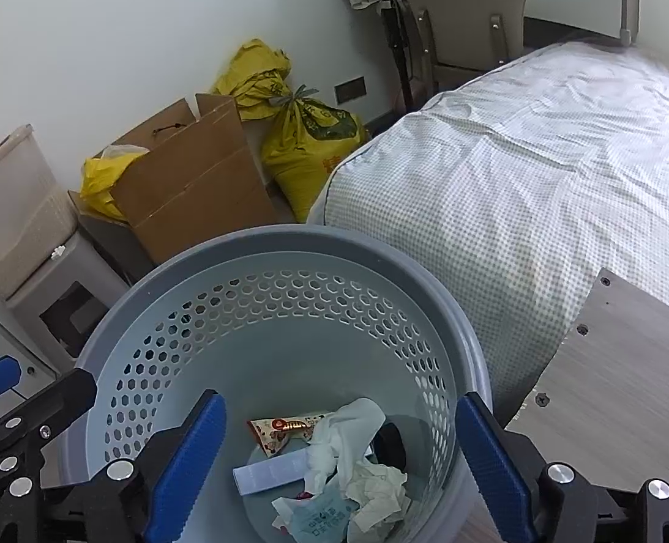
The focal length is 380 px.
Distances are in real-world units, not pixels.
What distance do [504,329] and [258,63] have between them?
1114 mm

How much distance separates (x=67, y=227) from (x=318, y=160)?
2.581ft

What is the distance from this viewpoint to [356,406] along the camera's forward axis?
1.194 ft

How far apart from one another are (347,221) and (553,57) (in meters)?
0.826

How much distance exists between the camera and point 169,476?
0.073 metres

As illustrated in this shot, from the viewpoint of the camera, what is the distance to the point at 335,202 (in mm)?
537

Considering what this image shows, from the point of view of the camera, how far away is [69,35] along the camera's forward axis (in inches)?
28.32

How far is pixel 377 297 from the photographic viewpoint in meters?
0.267

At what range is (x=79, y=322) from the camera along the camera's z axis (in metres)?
1.066

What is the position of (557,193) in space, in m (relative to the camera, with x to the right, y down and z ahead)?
(0.283, -0.104, 0.412)

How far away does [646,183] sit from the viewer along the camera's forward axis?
1.304 feet

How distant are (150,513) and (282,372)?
12.39 inches

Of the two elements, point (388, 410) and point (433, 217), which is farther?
point (433, 217)

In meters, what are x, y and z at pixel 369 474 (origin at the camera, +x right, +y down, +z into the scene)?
(0.029, 0.167, 0.277)

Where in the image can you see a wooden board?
(665, 440)

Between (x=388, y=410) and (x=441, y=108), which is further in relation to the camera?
(x=441, y=108)

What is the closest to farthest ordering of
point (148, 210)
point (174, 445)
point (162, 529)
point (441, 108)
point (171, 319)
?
point (162, 529), point (174, 445), point (171, 319), point (441, 108), point (148, 210)

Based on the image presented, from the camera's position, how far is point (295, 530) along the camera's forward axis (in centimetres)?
29.6
